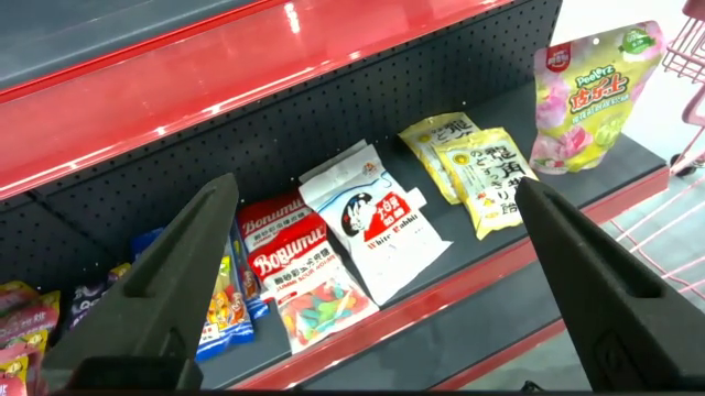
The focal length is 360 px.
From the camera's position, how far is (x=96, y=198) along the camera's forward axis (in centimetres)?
50.9

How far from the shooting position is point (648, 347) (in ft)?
0.232

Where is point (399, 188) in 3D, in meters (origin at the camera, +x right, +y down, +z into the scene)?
(0.069, -0.026, 0.543)

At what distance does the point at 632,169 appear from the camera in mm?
558

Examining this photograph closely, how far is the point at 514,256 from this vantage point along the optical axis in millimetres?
523

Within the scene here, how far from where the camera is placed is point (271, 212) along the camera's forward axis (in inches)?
23.26

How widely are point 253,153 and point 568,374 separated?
34.17 inches

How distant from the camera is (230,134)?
1.736 ft

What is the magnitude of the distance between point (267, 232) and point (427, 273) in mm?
251

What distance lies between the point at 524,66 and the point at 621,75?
229mm

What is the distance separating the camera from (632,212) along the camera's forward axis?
1030 millimetres

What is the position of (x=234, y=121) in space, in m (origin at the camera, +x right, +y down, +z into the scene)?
(-0.172, -0.122, 0.517)

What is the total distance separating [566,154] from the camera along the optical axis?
1.766 feet

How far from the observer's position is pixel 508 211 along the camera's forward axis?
521 mm

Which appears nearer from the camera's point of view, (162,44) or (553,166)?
(162,44)

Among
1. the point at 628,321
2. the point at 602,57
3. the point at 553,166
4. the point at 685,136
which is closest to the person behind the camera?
the point at 628,321

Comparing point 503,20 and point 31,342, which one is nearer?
point 31,342

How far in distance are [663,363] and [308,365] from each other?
457 millimetres

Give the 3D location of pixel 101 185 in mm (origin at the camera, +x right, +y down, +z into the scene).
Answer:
(-353, -30, 500)

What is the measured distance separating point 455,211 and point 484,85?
0.280 meters

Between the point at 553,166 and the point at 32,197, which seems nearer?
the point at 32,197

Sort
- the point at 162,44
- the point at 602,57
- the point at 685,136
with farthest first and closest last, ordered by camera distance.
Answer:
the point at 685,136 → the point at 602,57 → the point at 162,44

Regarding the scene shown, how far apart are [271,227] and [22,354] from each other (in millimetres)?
373
